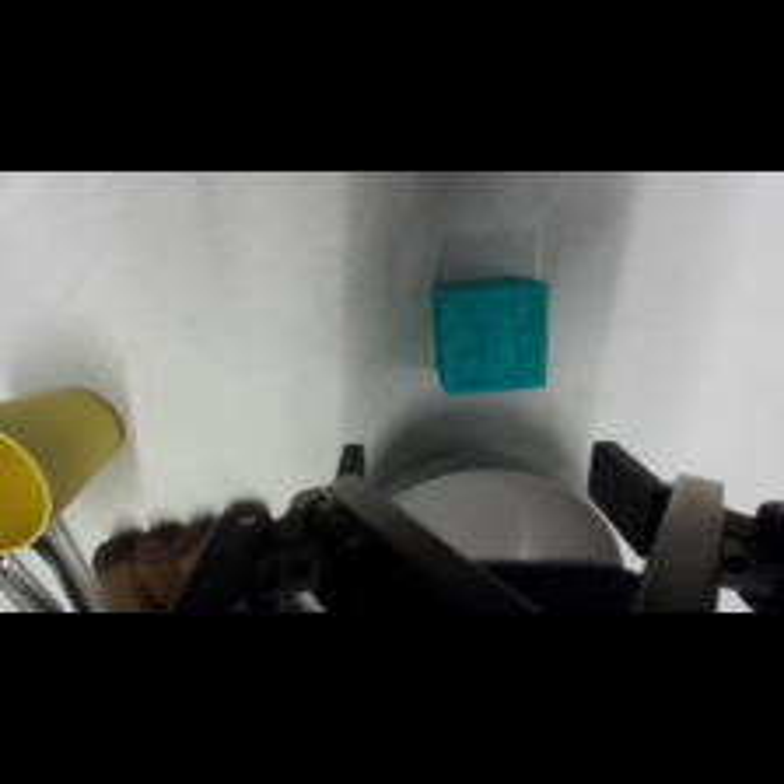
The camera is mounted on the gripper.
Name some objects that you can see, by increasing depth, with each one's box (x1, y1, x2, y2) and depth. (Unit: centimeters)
1. teal cube: [434, 276, 550, 396], 21.7 cm
2. yellow cup: [0, 388, 122, 556], 22.6 cm
3. metal utensil: [32, 518, 105, 612], 30.4 cm

